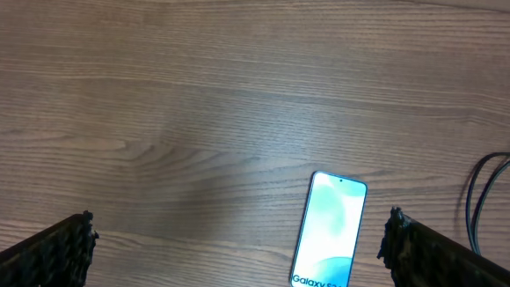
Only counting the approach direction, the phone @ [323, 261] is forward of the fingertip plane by 19.0 centimetres.
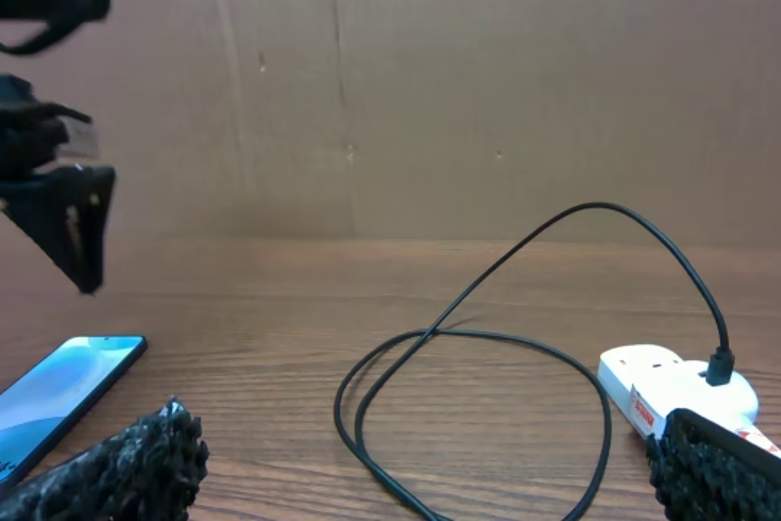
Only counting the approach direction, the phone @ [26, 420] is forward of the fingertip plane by 18.4 centimetres.
